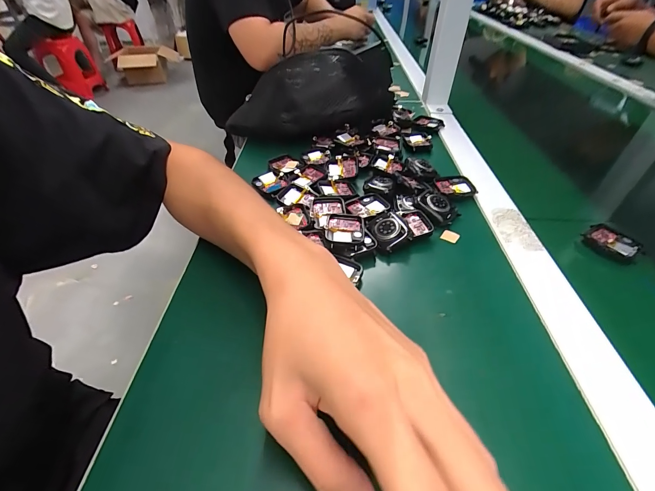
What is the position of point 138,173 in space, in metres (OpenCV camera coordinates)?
(-0.169, -0.065, 0.284)

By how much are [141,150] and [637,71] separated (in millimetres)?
1152

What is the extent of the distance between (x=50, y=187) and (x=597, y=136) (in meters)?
1.519

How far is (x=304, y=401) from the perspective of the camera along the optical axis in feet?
0.496

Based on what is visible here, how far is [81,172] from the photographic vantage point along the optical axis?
24.9cm

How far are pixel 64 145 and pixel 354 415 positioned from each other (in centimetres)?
27.3

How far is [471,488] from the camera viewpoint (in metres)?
0.119

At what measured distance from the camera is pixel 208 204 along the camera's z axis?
26.8cm

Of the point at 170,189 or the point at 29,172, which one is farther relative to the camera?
the point at 170,189

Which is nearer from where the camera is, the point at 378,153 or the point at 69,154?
the point at 69,154

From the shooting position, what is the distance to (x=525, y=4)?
1.338m

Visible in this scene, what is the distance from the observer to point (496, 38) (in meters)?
1.649

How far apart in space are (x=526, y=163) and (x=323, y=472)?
169.8 cm

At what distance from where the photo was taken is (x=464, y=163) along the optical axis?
1.986 feet

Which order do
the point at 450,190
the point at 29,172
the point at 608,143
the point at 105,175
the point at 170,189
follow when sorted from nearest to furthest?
1. the point at 29,172
2. the point at 105,175
3. the point at 170,189
4. the point at 450,190
5. the point at 608,143

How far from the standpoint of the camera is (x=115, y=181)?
0.270 m

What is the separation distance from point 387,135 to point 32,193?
390 mm

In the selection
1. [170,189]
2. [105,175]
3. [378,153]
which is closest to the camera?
[105,175]

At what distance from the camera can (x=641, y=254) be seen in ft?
0.970

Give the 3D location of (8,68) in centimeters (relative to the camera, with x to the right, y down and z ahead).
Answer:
(-21.3, -11.9, 21.1)

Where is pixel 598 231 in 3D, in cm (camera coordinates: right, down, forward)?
(27.1, -1.4, 31.4)

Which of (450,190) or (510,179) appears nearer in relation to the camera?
(450,190)

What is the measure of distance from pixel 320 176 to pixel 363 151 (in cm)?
8.2
